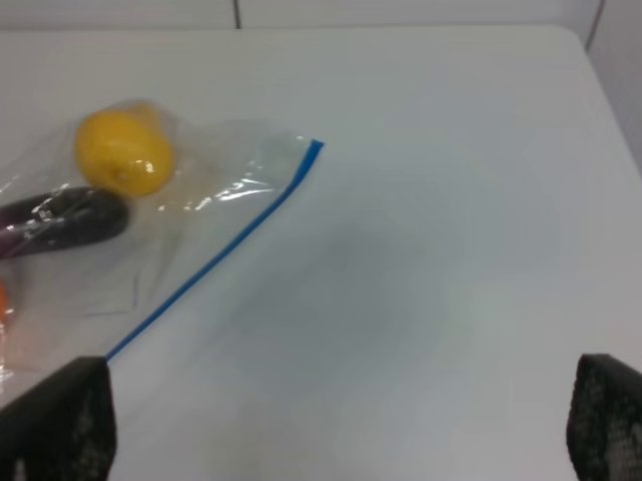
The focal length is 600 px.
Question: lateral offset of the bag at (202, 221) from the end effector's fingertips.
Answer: About 10.3 cm to the left.

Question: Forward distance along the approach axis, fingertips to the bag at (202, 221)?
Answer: The bag at (202, 221): 38.5 cm.

